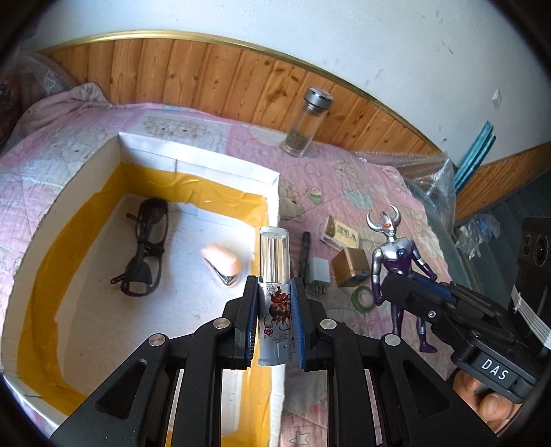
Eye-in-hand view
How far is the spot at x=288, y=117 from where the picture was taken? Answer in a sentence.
The distance between the lens and the spot at x=288, y=117 is 57.2 cm.
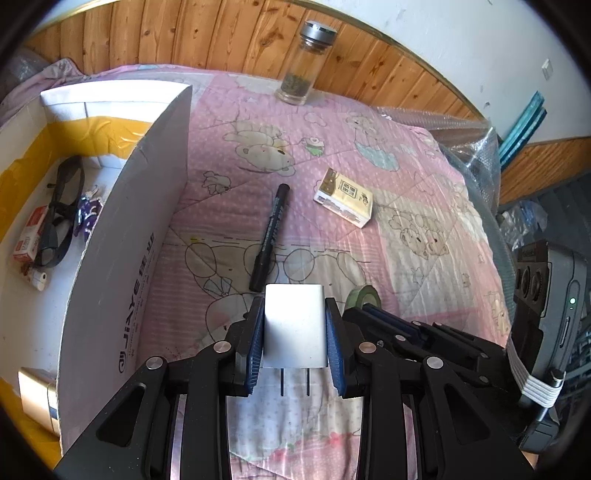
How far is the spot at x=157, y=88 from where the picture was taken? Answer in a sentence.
The distance between the lens and the spot at x=157, y=88 is 13.1 cm.
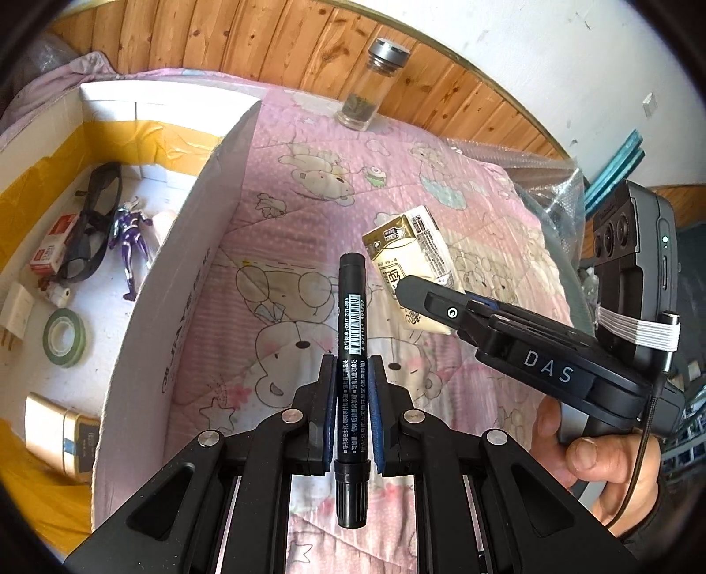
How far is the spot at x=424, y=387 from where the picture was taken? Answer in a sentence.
The distance between the lens and the spot at x=424, y=387 is 24.4 cm.
